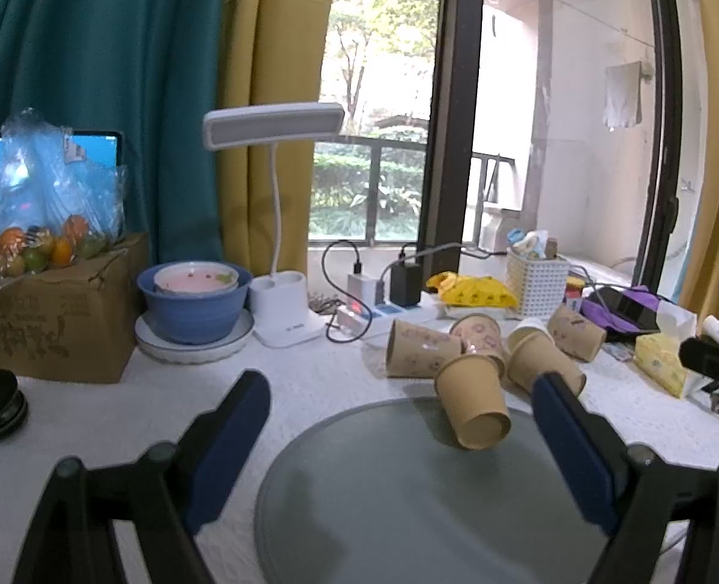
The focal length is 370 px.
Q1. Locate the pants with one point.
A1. I can't find the pants in this picture.

